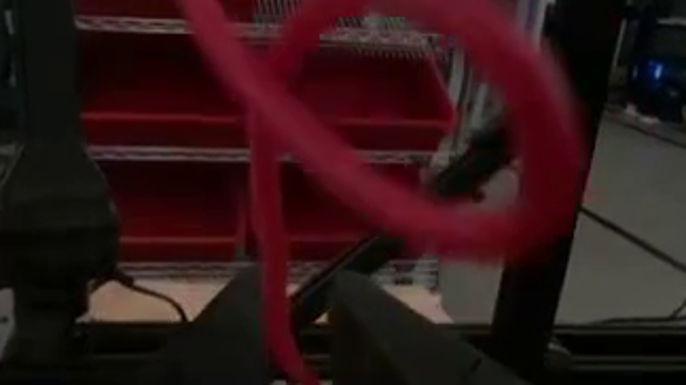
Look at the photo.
Tell me how far it is between pixel (242, 221) and pixel (109, 371). Use m. -> Close to 1.45m.
Estimate the camera's range to pixel (34, 130). Use m. -> It's about 0.43m away.
How far away from the viewer does pixel (170, 174) sit in m? -> Pixel (170, 174) sits about 1.92m away.
What's the z-distance of pixel (30, 17) from the camera in m? -> Roughly 0.42m from the viewpoint.
What's the z-distance of pixel (386, 79) from the camera in m? -> I'd estimate 2.10m.
